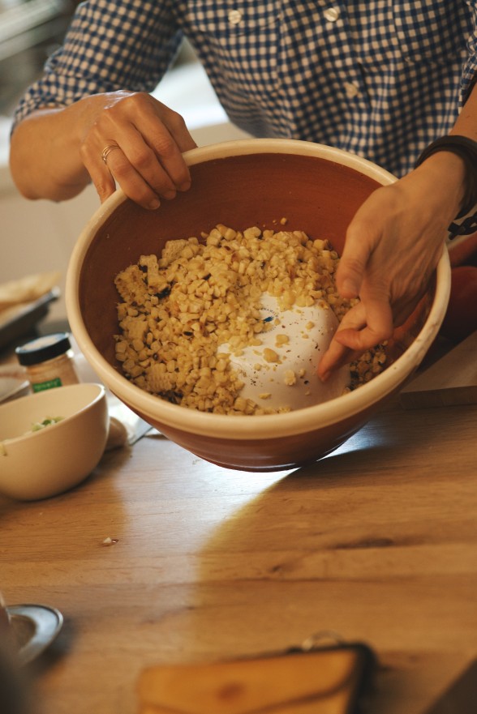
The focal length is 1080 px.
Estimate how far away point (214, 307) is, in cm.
89.4
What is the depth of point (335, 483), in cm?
85.4
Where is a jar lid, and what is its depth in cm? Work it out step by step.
Position in the image: (43, 348)
Edges: (18, 358), (69, 339)
Apparent span = √((69 - 18)² + (358 - 339)²) = 54 px
Actual span ≈ 5.5 cm
Depth = focal length · actual span / apparent span = 1080 · 5.5 / 54 = 110.0 cm
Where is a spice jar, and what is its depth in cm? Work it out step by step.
Position in the image: (49, 361)
Edges: (23, 344), (76, 382)
Apparent span = √((76 - 23)² + (382 - 344)²) = 65 px
Actual span ≈ 6.6 cm
Depth = focal length · actual span / apparent span = 1080 · 6.6 / 65 = 109.7 cm
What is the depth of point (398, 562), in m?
0.743
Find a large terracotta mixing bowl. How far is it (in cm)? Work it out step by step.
Position in the image: (242, 204)
Edges: (190, 152), (307, 460)
Apparent span = √((307 - 190)² + (460 - 152)²) = 329 px
Actual span ≈ 27.7 cm
Depth = focal length · actual span / apparent span = 1080 · 27.7 / 329 = 90.9 cm
